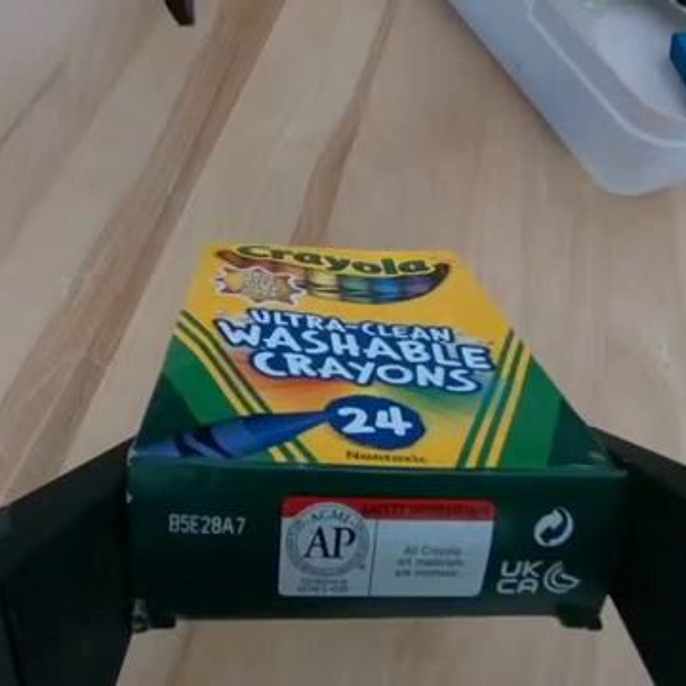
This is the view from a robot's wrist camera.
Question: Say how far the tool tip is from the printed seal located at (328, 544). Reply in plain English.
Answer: Measured at the fingertips, my distance to the printed seal located at (328, 544) is 2.7 centimetres.

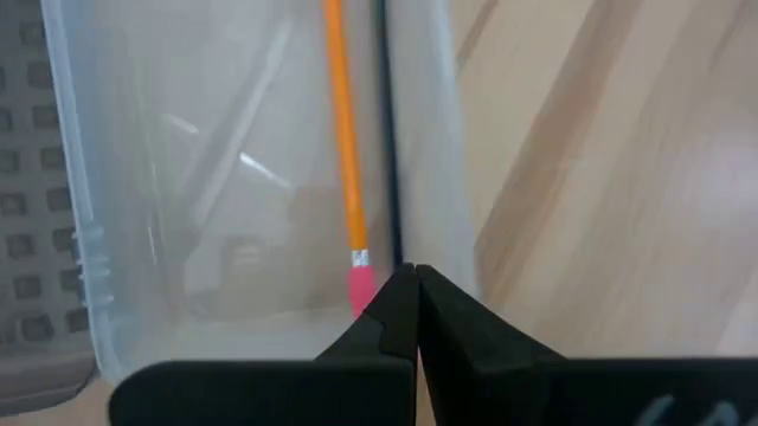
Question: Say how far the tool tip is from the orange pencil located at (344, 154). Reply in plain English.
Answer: Measured at the fingertips, my distance to the orange pencil located at (344, 154) is 7.6 centimetres.

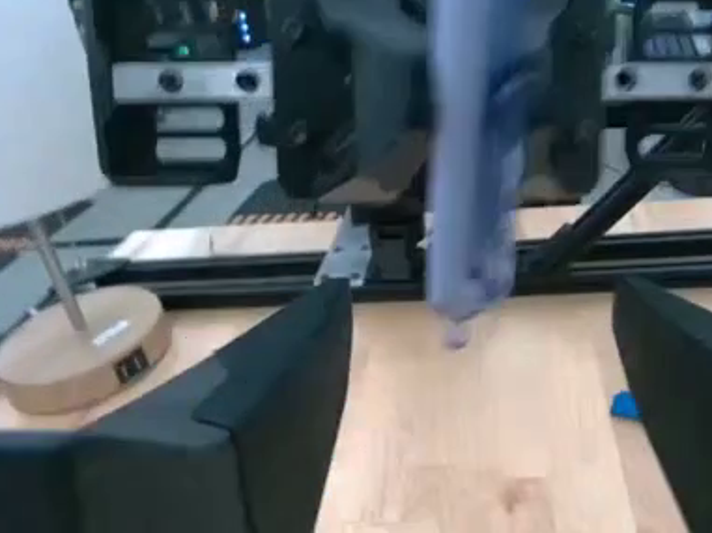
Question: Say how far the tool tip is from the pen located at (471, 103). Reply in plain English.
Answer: Measured at the fingertips, my distance to the pen located at (471, 103) is 4.1 centimetres.

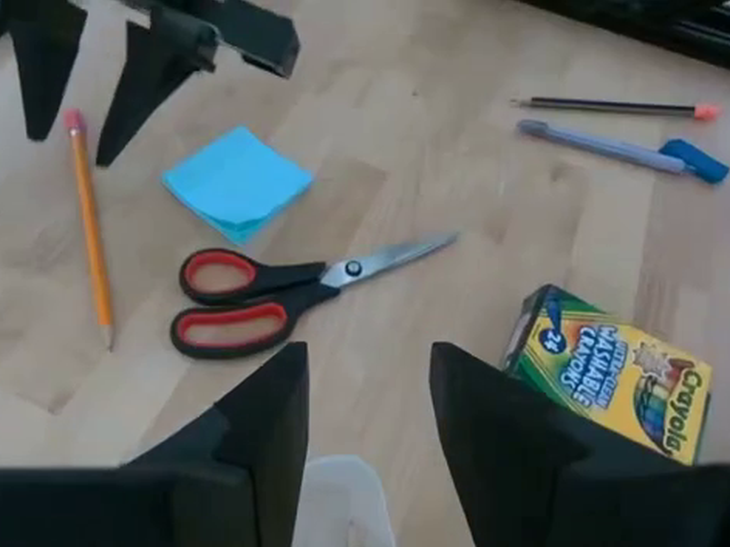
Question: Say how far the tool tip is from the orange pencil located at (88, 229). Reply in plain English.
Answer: Measured at the fingertips, my distance to the orange pencil located at (88, 229) is 27.1 centimetres.

